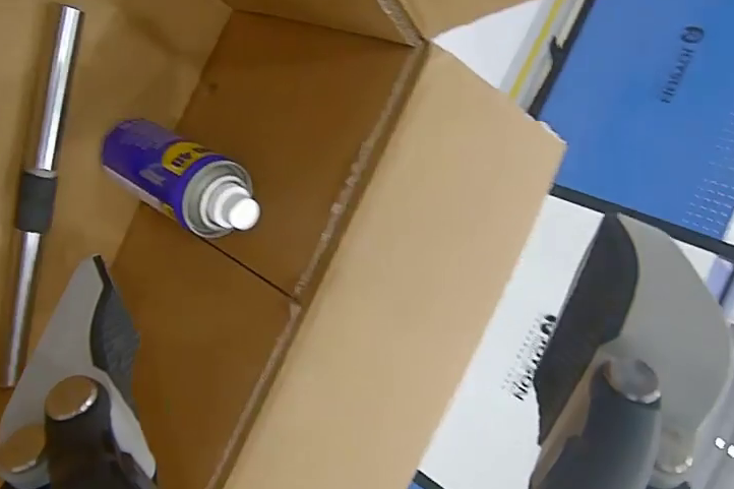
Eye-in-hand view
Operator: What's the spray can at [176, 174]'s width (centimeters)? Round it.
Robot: Approx. 4 centimeters
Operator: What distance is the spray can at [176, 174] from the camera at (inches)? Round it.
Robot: Approx. 10 inches
